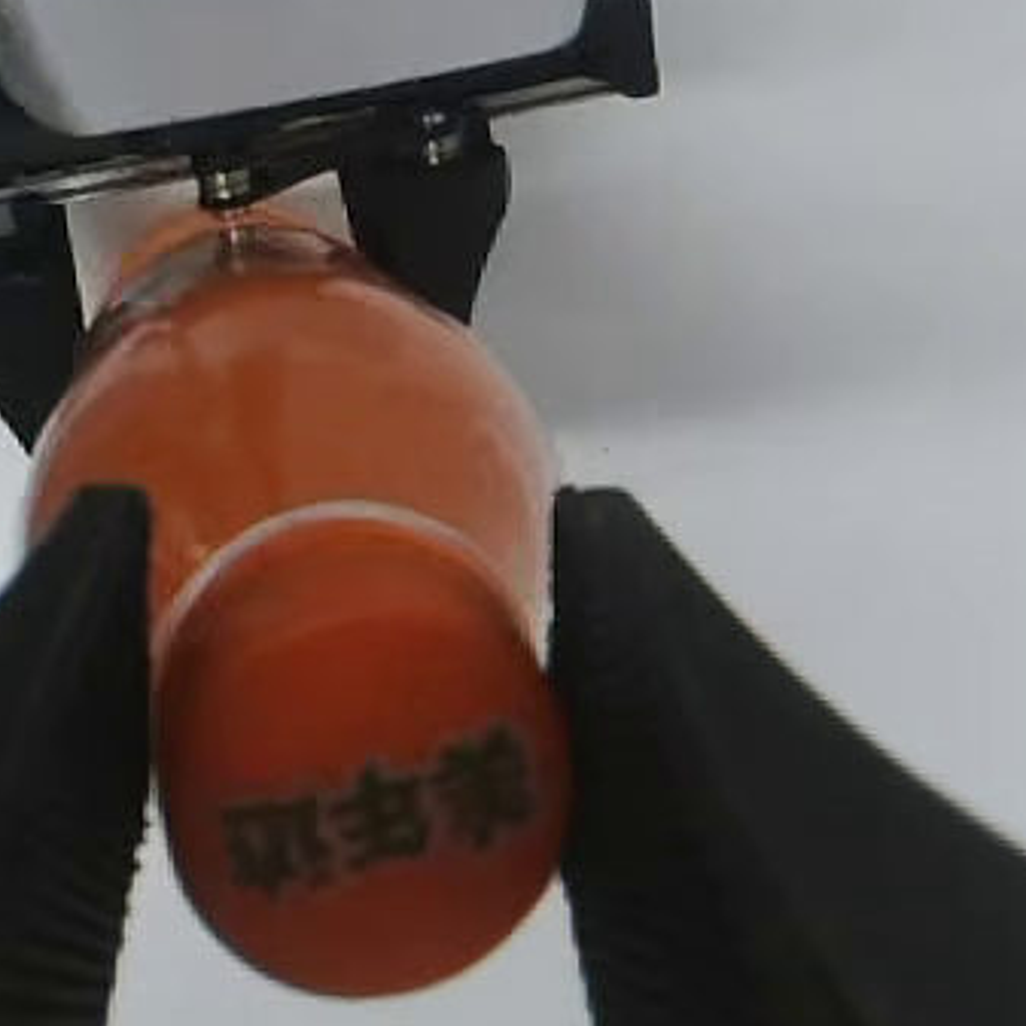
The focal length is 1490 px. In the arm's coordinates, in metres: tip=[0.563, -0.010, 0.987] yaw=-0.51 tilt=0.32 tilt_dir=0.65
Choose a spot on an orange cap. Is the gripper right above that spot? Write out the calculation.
Orange cap: pixel (363, 793)
Going straight down, the gripper lands at: (358, 610)
Gap right in the picture ≈ -0.002 m
Gap up in the picture ≈ -0.006 m
Picture right, in the arm's axes = (cos(yaw), sin(yaw)) = (cos(-0.51), sin(-0.51)) = (0.873, -0.488)
Picture up, in the arm's axes = (-sin(yaw), cos(yaw)) = (0.488, 0.873)
Move = gap right × picture right + gap up × picture up = -0.002 × (0.873, -0.488) + (-0.006) × (0.488, 0.873) = (-0.005, -0.004) m
Goal = tip + move = (0.563, -0.010) + (-0.005, -0.004) = (0.558, -0.014) m
Distance to move = √((-0.005)² + (-0.004)²) = 0.006 m
Lined up (within 0.02 m)? 0.006 < 0.02, so yes
